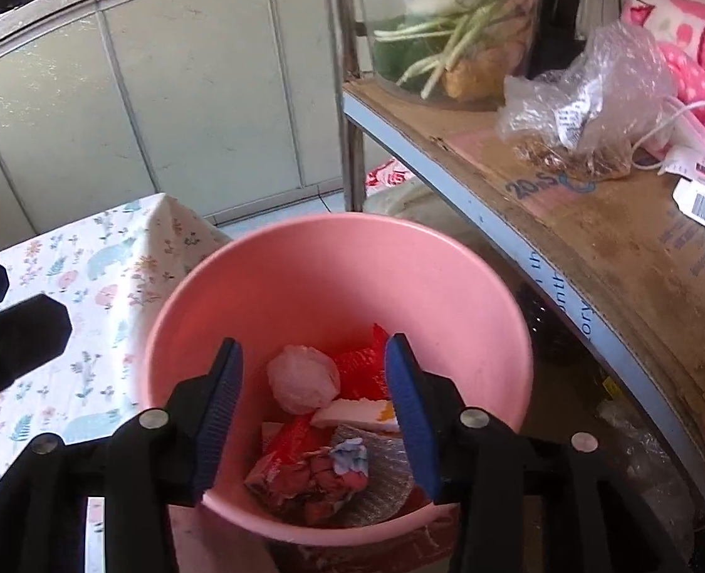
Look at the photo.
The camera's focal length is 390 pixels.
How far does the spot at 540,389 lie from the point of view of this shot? Around 500 millimeters
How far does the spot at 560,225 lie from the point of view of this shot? Around 225 millimeters
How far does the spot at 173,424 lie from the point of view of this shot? Around 76 millimeters
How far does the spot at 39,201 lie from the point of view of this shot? Around 762 millimeters
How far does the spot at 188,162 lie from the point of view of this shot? Around 898 millimeters
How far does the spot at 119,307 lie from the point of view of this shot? Around 245 millimeters
